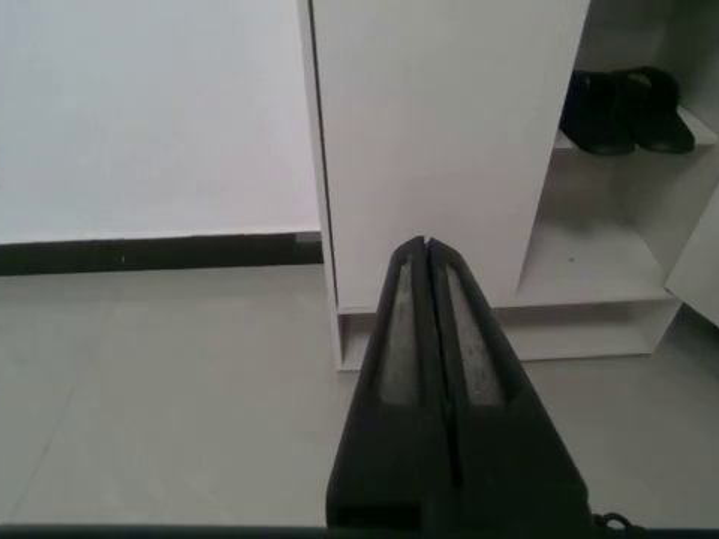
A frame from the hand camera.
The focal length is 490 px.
closer: pixel 63,258 or the floor located at 132,404: The floor located at 132,404.
straight-line distance the floor located at 132,404 to pixel 42,54: 50 centimeters.
estimated depth of pixel 155,497: 64 centimeters.
true distance pixel 574,315 to pixel 584,69: 38 centimeters.
pixel 626,333 depth: 75 centimeters.
pixel 584,69 minus pixel 701,196 depth: 11 centimeters.
pixel 42,54 depth value: 69 centimeters.
